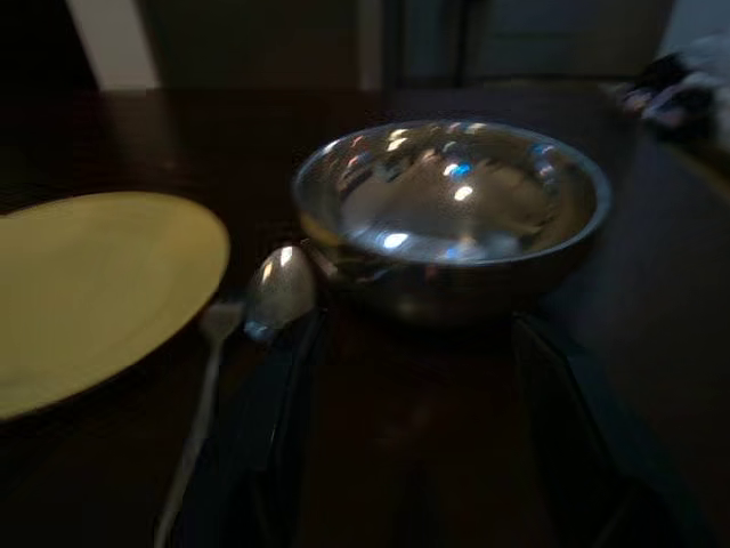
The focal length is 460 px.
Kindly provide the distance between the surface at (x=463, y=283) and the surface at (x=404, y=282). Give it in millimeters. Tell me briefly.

Around 23 mm, point to point.

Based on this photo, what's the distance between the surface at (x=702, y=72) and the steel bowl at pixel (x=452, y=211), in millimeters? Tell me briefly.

~1258 mm

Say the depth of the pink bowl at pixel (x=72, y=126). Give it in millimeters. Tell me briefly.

There isn't a pink bowl in this view.

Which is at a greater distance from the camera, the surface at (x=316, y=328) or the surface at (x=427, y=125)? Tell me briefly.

The surface at (x=427, y=125) is deeper.

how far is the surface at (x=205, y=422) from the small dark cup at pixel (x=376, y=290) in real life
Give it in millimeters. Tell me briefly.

I can't tell, because I don't see any small dark cup.

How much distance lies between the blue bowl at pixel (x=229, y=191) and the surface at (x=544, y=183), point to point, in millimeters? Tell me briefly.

I'd need a view that shows the blue bowl, and this one doesn't.

